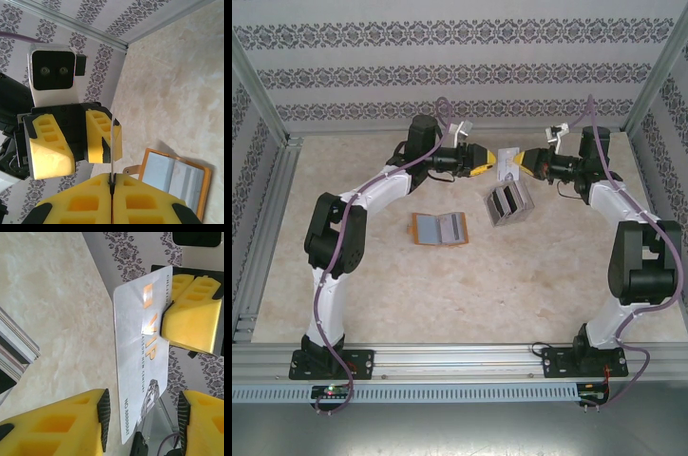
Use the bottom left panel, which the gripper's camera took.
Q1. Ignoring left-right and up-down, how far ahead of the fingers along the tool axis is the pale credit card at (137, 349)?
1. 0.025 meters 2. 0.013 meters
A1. 1.

